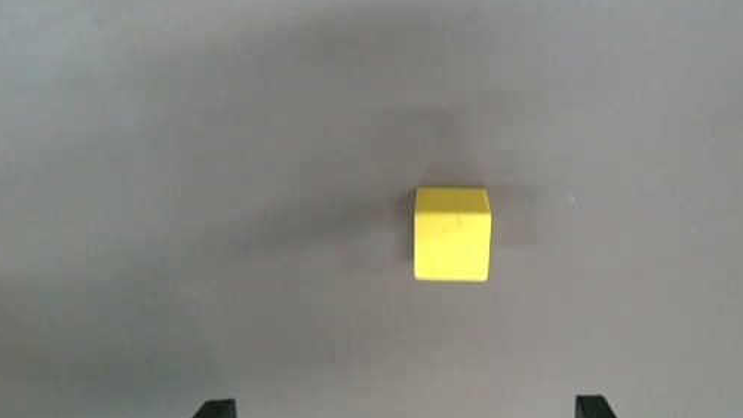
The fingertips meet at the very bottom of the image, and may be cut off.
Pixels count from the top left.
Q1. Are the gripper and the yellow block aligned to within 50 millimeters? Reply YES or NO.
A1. YES.

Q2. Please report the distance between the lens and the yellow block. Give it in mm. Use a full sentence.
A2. Looking through the camera, the yellow block is about 379 millimeters away.

